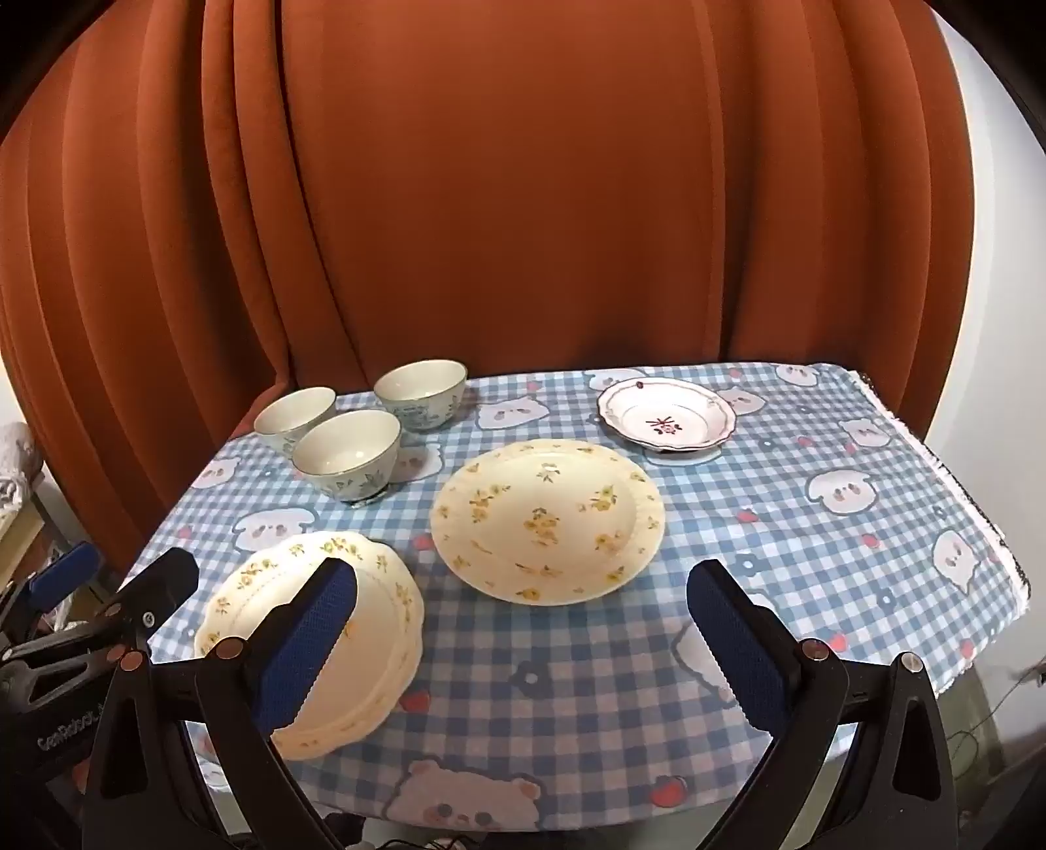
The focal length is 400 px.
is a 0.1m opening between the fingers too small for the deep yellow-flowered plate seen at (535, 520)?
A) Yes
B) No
A
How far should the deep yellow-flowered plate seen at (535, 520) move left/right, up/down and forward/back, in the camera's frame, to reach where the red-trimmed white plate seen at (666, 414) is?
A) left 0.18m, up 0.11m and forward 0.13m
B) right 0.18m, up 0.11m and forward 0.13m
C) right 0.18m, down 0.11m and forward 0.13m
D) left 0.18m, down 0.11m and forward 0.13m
B
